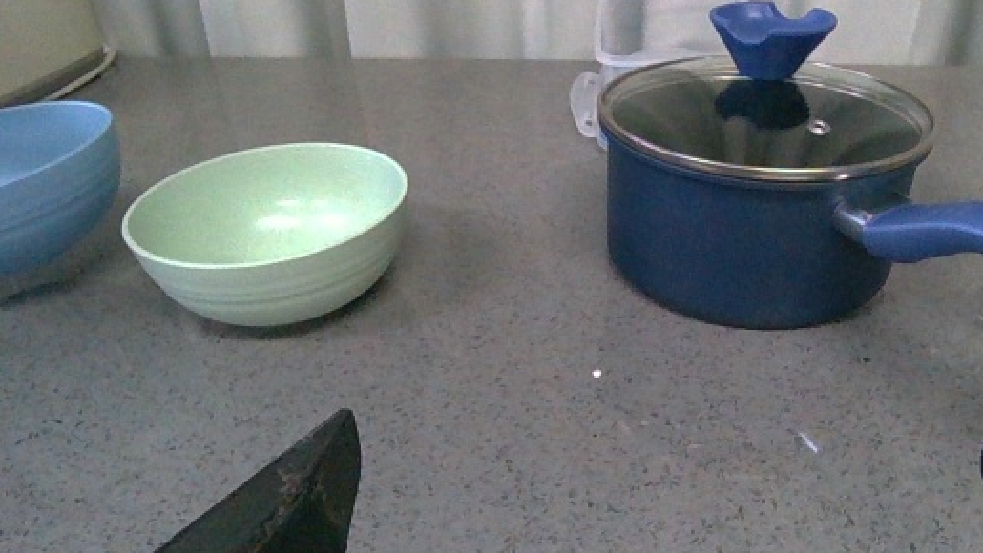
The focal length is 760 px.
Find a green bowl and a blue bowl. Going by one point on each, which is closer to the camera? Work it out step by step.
Green bowl: at (262, 237), depth ≈ 43.1 cm
Blue bowl: at (63, 193), depth ≈ 36.9 cm
Depths: 36.9 < 43.1
Answer: blue bowl
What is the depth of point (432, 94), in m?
0.702
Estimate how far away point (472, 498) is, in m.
0.290
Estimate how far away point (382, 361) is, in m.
0.362
